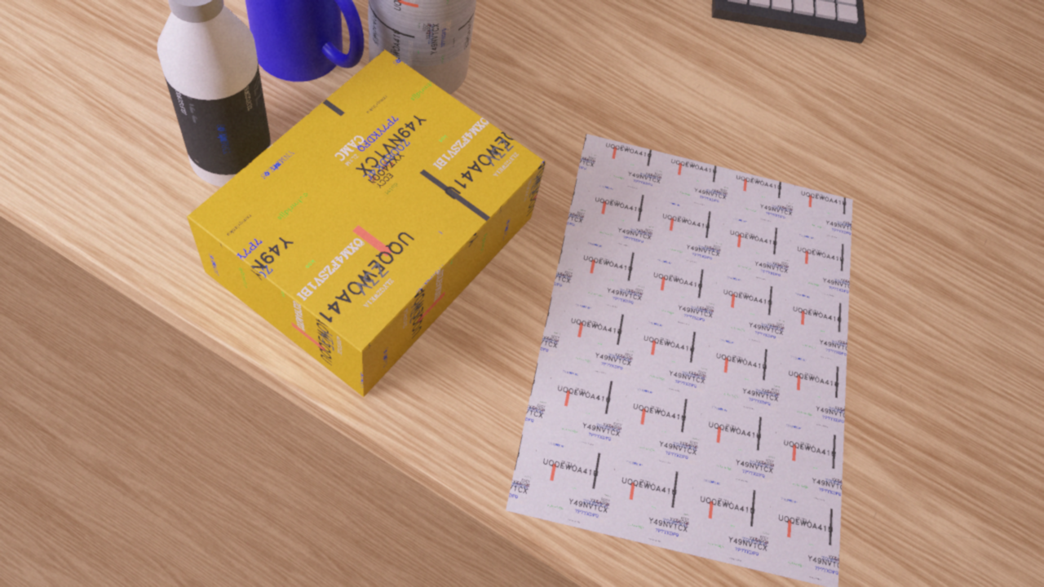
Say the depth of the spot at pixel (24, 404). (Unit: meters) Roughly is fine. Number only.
1.4

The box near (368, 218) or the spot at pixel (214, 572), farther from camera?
spot at pixel (214, 572)

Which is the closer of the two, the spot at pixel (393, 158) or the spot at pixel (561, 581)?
spot at pixel (393, 158)

